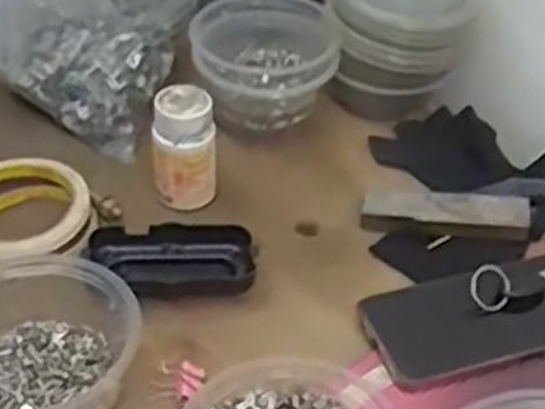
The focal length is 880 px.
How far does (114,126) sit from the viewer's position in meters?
0.687

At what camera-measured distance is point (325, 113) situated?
2.380ft

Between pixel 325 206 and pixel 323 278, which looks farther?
pixel 325 206

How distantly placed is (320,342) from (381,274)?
7.8cm

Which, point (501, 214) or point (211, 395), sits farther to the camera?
point (501, 214)

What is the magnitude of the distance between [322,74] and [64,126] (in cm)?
20.4

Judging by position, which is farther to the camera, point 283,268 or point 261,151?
point 261,151

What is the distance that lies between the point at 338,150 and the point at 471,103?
0.395 feet

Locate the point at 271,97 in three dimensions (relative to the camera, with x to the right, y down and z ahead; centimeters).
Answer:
(-0.1, -8.4, 69.4)

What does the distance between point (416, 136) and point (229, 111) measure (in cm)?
15.4

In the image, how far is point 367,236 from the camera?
2.097ft

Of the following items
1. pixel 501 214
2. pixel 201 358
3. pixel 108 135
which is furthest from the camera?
pixel 108 135

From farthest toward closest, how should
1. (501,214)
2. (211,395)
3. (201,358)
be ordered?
1. (501,214)
2. (201,358)
3. (211,395)

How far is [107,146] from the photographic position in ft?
2.280

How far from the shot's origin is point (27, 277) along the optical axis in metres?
0.528

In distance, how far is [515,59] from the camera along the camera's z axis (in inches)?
27.61

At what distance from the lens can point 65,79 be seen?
674mm

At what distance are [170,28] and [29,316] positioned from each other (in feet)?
0.957

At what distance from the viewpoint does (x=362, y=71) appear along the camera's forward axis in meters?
0.700

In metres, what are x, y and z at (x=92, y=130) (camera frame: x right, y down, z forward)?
(-0.138, -0.057, 0.684)

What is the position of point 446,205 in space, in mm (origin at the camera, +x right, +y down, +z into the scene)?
(127, 1, 636)

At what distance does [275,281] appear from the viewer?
58.6 cm
